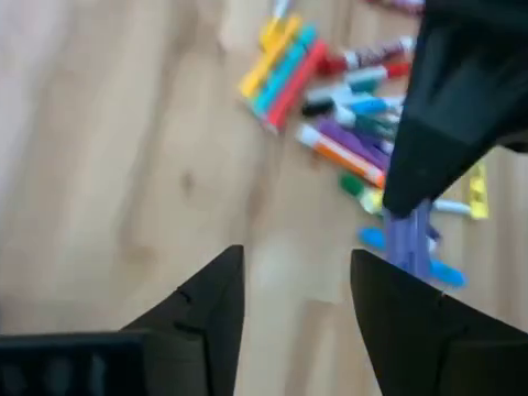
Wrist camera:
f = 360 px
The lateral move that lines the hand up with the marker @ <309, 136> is 2.9 cm to the right.
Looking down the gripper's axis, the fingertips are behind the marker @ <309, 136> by 26.8 cm.
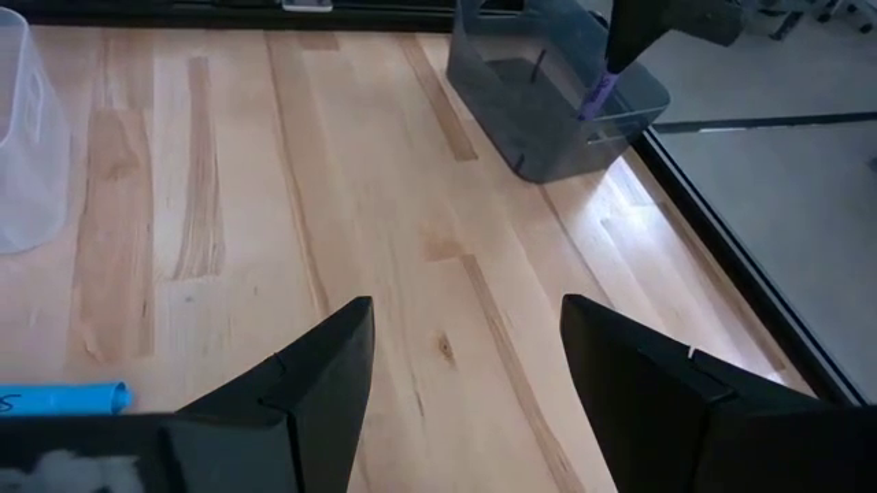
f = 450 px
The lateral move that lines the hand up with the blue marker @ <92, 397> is 18.6 cm to the left.
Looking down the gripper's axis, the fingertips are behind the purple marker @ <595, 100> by 33.4 cm.
